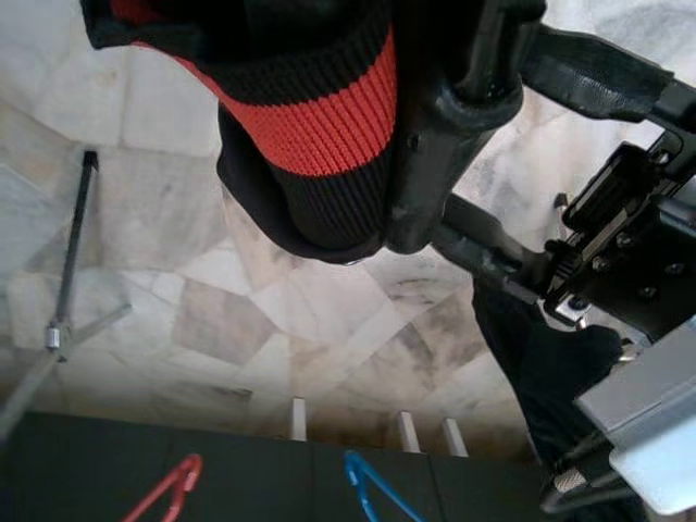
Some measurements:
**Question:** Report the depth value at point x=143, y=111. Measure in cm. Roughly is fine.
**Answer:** 83cm

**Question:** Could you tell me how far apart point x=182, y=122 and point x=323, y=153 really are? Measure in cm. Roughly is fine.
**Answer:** 89cm

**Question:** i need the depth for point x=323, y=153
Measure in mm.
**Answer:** 65mm

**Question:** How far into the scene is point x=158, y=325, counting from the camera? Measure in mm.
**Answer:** 1131mm

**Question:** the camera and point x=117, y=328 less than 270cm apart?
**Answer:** yes

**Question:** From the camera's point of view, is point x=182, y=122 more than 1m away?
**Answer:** no

